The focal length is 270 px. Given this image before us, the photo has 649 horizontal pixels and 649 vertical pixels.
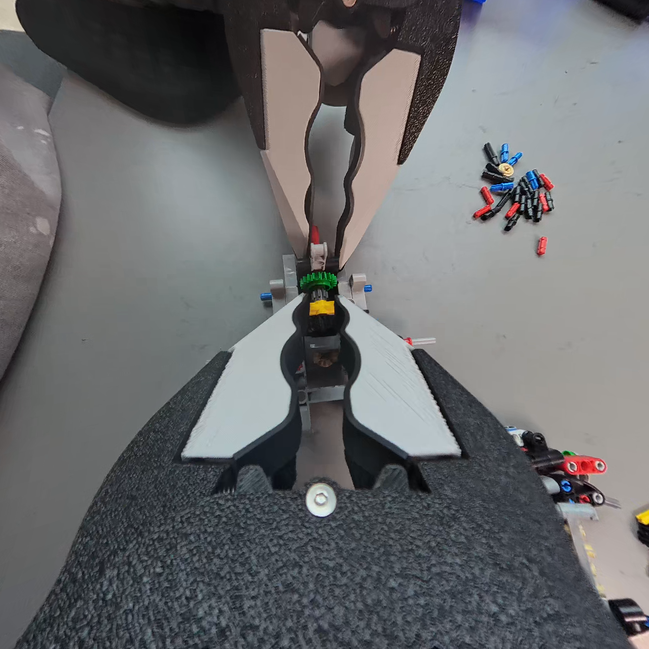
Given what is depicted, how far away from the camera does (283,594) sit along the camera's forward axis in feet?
0.134

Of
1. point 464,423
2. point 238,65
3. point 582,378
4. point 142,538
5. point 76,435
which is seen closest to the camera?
point 142,538

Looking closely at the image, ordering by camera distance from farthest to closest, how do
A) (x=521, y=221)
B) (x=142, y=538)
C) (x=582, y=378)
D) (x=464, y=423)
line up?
(x=521, y=221) > (x=582, y=378) > (x=464, y=423) > (x=142, y=538)

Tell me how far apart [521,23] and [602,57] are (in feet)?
0.304

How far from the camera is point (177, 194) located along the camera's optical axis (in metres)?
0.193

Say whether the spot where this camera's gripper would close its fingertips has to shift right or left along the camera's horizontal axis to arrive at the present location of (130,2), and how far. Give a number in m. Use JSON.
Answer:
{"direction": "left", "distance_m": 0.145}

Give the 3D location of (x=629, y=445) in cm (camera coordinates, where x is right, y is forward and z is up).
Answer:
(20.0, 17.8, -7.9)

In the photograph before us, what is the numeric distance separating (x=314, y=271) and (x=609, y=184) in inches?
11.20

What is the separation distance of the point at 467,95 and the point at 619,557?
1.189 feet

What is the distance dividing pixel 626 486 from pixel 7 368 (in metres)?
0.375

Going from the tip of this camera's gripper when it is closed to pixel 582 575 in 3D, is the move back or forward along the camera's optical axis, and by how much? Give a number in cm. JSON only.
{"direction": "back", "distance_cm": 10.7}

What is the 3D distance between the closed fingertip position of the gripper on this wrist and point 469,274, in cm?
11.9

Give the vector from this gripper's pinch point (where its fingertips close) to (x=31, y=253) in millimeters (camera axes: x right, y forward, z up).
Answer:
(-167, 3, 26)

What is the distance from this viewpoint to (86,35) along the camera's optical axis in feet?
0.644

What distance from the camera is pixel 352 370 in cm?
10.2

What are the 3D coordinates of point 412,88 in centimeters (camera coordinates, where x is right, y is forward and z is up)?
(3.9, 12.0, 10.4)

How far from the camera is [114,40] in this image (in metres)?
0.197

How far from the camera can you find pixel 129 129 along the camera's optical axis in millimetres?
203

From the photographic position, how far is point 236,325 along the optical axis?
0.567ft

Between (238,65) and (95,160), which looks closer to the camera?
(238,65)

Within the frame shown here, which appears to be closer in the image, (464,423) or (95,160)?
(464,423)

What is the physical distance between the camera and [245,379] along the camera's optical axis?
8.3 cm

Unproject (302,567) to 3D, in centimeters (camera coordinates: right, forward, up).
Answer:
(-0.3, 4.3, -3.9)

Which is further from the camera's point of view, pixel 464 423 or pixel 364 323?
pixel 364 323

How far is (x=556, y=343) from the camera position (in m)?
0.192

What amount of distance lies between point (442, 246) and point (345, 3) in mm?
144

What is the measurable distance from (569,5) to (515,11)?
0.245 ft
